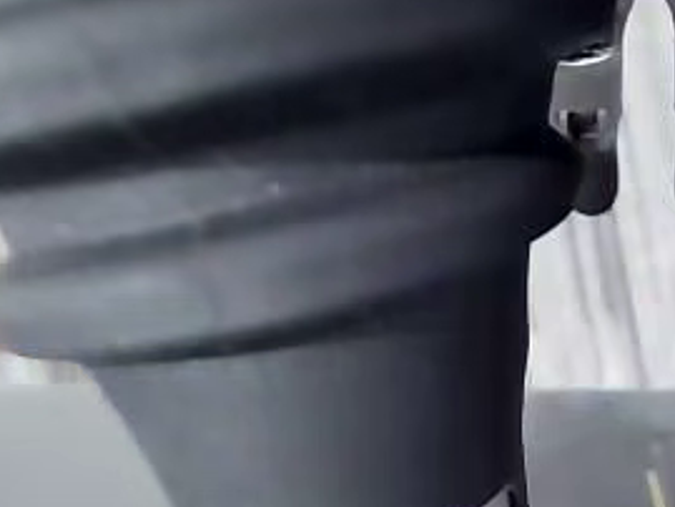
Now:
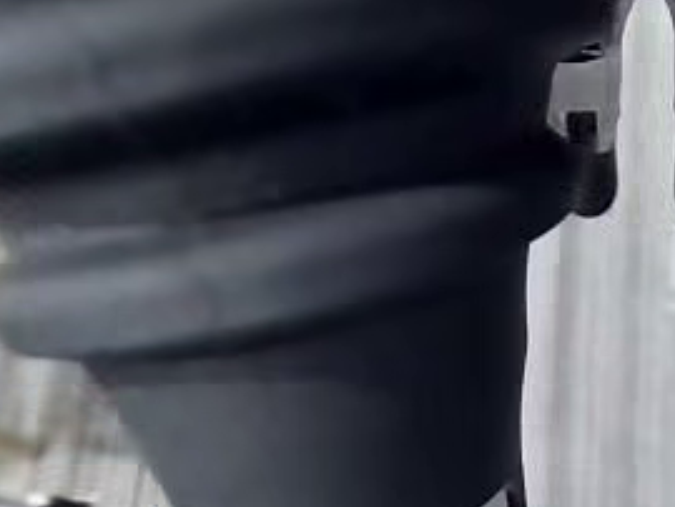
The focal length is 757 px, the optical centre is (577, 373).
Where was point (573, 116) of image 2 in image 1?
on the gripper
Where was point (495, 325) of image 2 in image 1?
on the gripper
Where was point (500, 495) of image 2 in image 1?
on the gripper
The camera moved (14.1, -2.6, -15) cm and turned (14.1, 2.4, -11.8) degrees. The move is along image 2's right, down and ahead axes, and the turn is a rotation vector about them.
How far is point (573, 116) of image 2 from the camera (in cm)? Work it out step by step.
Match in image 1: it moves with the camera, so can't triangulate
Estimated depth: about 15.0 cm
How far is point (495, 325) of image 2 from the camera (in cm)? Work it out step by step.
Match in image 1: it moves with the camera, so can't triangulate
Estimated depth: about 7.0 cm
